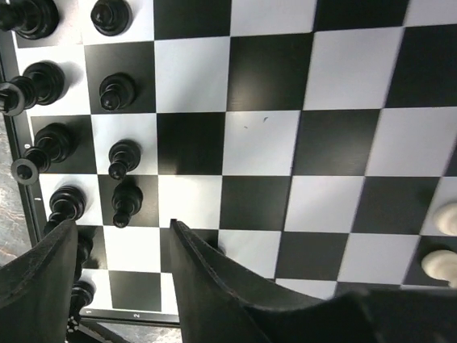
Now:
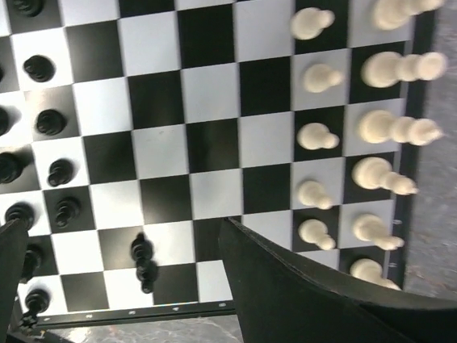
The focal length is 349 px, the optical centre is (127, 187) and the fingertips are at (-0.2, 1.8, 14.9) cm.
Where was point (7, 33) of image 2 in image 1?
out of view
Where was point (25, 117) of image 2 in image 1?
[85, 80]
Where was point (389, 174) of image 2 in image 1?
out of view
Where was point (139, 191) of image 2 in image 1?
[220, 189]
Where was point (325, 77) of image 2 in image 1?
out of view
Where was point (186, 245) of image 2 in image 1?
[268, 259]
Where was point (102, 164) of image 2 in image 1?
[179, 151]
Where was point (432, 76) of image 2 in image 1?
out of view
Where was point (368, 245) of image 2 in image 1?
out of view
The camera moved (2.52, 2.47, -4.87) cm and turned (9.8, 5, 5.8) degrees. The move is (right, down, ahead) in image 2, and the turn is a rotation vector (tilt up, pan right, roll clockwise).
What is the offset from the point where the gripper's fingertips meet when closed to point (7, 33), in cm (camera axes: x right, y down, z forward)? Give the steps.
Same point in image 1: out of view, so can't triangulate
Depth ≈ 20.0 cm
Right of the camera = (x − centre x) × depth / focal length = (7 − 127) × 20.0 / 349 = -6.9 cm
Down from the camera = (y − centre y) × depth / focal length = (33 − 187) × 20.0 / 349 = -8.8 cm
Offset = (right, down, depth) − fingertips = (-6.9, -8.8, 20.0) − (-0.2, 1.8, 14.9) = (-6.7, -10.6, 5.1) cm
If I closed now, would that point be between the fingertips? no
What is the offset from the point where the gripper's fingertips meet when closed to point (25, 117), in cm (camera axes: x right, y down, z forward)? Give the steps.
Same point in image 1: (85, 80)
Lens distortion: small
With the camera's turn undone = (85, 80) rotated by (-9.8, -5, -5.8) degrees = (48, 148)
Disparity in y = 148 − 117 = 31 px
Pixels from centre = 148 − 187 = -39 px
Depth = (focal length × move down − pixels from centre × move ahead) / disparity = (349 × 2.47 − (-39) × (-4.87)) / 31 = (862.03 − 189.93) / 31 = 672.1 / 31 = 21.7 cm
Right of the camera = (x − centre x) × depth / focal length = (25 − 127) × 21.7 / 349 = -6.3 cm
Down from the camera = (y − centre y) × depth / focal length = (117 − 187) × 21.7 / 349 = -4.4 cm
Offset = (right, down, depth) − fingertips = (-6.3, -4.4, 21.7) − (-0.2, 1.8, 14.9) = (-6.1, -6.2, 6.8) cm
If I closed now, would that point be between the fingertips? no
